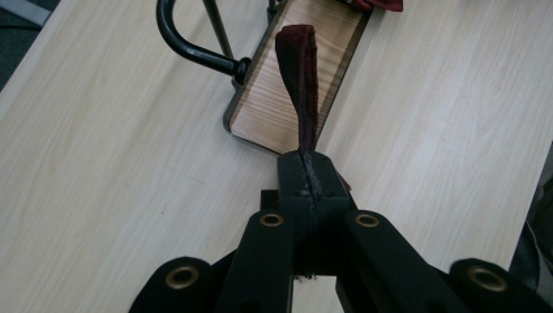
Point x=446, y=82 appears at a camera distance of 0.314 meters.
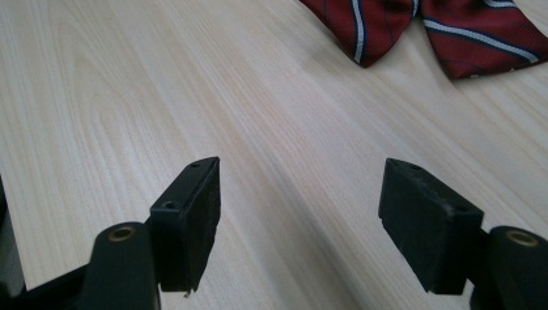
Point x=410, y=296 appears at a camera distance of 0.126 meters.
